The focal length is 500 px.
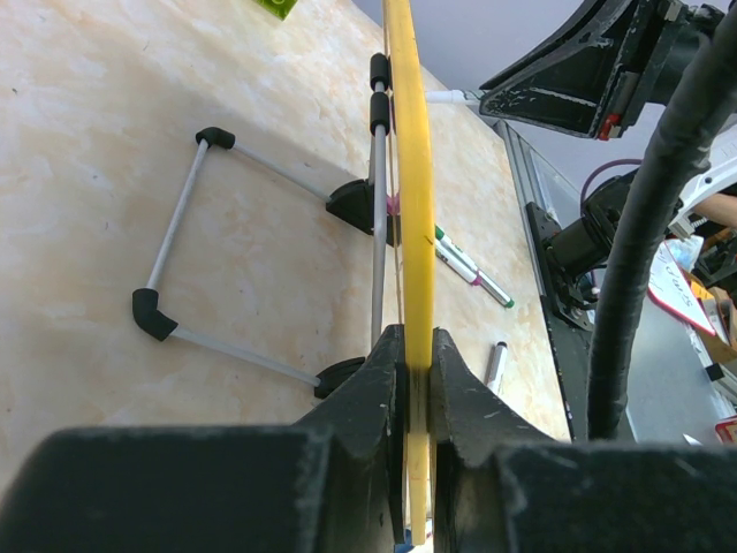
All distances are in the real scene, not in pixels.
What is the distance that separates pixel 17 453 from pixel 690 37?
0.409m

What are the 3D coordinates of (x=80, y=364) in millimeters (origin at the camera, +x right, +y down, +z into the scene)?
(-117, 36, 214)

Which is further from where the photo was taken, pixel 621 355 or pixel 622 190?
pixel 622 190

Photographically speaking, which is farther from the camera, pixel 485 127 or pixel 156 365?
pixel 485 127

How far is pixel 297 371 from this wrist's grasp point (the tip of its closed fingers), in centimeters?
14.4

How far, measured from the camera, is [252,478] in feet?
0.110

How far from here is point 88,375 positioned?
8.40 inches

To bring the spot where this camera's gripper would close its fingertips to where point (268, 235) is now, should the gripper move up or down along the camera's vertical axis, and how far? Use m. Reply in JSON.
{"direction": "up", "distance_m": 0.045}

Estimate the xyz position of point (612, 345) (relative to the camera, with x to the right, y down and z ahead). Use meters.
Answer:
(0.051, 0.014, 0.100)

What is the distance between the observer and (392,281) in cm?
38.0

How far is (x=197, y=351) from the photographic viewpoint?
0.249 m

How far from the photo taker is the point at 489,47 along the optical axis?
2.370ft

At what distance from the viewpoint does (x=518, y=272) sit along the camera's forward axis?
0.547 m

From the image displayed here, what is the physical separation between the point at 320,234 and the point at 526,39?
54.7cm

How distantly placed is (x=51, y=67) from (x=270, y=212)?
5.44 inches

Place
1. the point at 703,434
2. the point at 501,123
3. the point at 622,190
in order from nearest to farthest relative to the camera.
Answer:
the point at 622,190, the point at 703,434, the point at 501,123

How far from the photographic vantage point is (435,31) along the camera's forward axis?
715mm

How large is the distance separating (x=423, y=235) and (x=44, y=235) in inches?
8.07

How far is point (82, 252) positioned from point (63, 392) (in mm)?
67

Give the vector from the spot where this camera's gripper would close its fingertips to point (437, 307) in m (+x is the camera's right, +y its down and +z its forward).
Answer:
(0.042, 0.006, 0.256)

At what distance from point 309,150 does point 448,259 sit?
0.506ft

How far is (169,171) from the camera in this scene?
0.983 ft

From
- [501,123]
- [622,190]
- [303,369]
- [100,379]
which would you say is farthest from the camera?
[501,123]

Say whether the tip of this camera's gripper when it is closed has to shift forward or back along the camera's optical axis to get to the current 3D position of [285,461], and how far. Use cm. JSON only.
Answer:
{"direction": "back", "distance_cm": 11.3}

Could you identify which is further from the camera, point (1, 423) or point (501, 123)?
point (501, 123)

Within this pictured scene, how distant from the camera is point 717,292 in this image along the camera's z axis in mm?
1892

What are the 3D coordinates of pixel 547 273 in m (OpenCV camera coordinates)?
(0.214, -0.004, 0.576)
